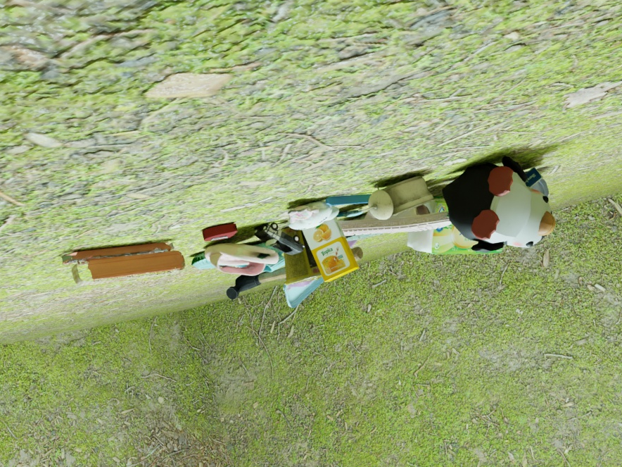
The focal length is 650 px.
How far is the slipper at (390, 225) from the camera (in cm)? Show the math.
Edge pixels: (341, 227), (448, 214)
True size parallel to the image plane ≈ 19.5 cm
Apparent size = √((448 - 341)² + (227 - 214)²) = 108 px
Distance from the camera = focal length · true size / apparent size = 650 · 19.5 / 108 = 117.4 cm
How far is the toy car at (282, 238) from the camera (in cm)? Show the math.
Edge pixels: (258, 226), (303, 250)
True size parallel to the image plane ≈ 9.1 cm
Apparent size = √((303 - 258)² + (250 - 226)²) = 51 px
Distance from the camera = focal length · true size / apparent size = 650 · 9.1 / 51 = 116.0 cm
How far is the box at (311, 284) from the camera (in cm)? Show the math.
Edge pixels: (283, 290), (349, 247)
True size parallel to the image plane ≈ 18.4 cm
Apparent size = √((349 - 283)² + (290 - 247)²) = 79 px
Distance from the camera = focal length · true size / apparent size = 650 · 18.4 / 79 = 151.4 cm
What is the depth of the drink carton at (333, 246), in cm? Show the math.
Edge pixels: (319, 225), (342, 276)
True size parallel to the image plane ≈ 9.6 cm
Apparent size = √((342 - 319)² + (276 - 225)²) = 56 px
Distance from the camera = focal length · true size / apparent size = 650 · 9.6 / 56 = 111.4 cm
